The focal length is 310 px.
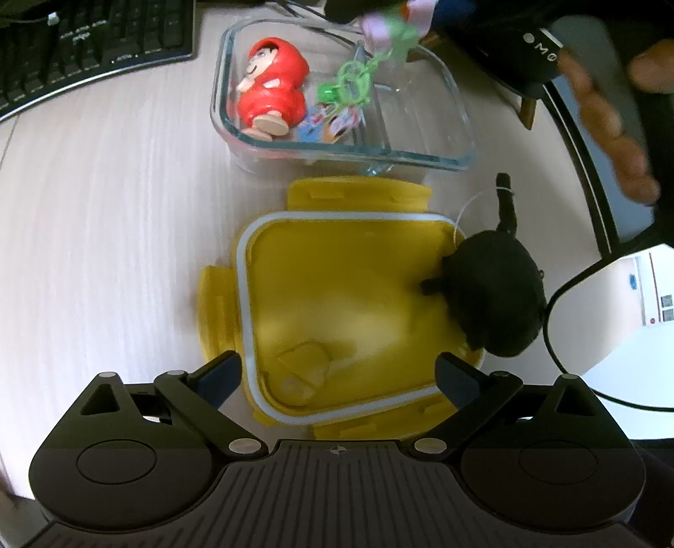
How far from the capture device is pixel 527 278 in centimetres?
18.1

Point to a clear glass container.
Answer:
[459, 126]

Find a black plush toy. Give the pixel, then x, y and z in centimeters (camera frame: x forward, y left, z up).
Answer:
(493,291), at (18.2, -9.6, -0.6)

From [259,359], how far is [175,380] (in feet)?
0.32

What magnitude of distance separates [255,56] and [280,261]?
0.512 feet

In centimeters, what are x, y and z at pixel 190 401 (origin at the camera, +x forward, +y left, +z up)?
(7.6, 4.1, -3.3)

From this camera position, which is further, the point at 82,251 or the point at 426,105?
the point at 426,105

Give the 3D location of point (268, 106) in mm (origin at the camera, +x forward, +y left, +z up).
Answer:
(182, 46, 116)

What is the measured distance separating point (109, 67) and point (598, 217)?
24.72 inches

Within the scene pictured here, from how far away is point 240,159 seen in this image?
210 mm

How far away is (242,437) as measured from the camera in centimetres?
6.3

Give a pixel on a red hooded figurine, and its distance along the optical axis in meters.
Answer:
[274,86], 0.178 meters

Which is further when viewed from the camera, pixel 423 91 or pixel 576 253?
pixel 576 253

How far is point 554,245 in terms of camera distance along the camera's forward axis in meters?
0.31

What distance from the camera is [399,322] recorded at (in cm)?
22.1

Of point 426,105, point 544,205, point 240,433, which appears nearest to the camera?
point 240,433

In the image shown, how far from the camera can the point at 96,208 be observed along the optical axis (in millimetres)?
171

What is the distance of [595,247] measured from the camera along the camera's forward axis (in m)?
0.36

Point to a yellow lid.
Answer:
[337,278]

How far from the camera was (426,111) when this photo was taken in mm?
284

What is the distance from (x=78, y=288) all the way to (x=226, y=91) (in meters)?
0.16
